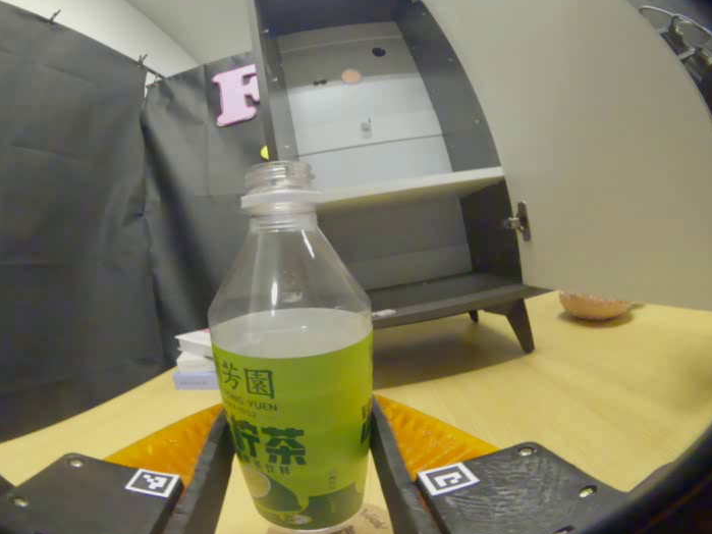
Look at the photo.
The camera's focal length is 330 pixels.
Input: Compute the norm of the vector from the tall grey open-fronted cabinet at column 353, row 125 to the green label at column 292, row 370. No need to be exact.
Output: about 32 inches
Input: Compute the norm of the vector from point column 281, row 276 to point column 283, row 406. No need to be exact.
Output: about 2 inches
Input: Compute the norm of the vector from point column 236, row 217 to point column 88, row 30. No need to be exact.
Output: about 73 inches
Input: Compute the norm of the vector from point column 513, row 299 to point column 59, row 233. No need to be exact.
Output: about 47 inches
